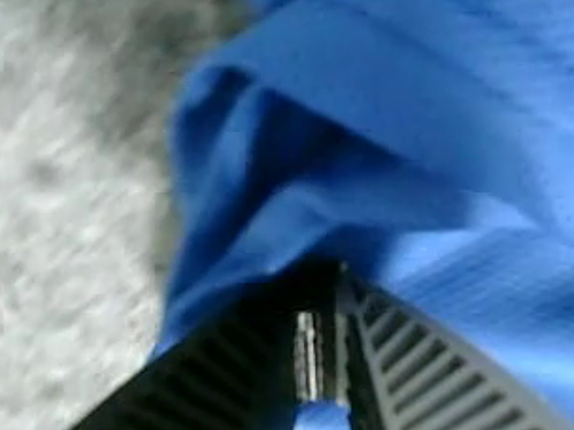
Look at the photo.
Does pixel (138, 2) or pixel (23, 200) sit farther from the camera? -> Pixel (23, 200).
How far is pixel (16, 281) from me, looking through this camera? Roughly is fine. -> 16 cm.
How far does pixel (329, 72) lie from the point of view of this shot? Roughly is fine. -> 11 cm.
camera to pixel (46, 415) distance pls
Roughly is fine. -> 18 cm.
need distance pixel (138, 2) to pixel (491, 159)
Roughly is fine. -> 6 cm.
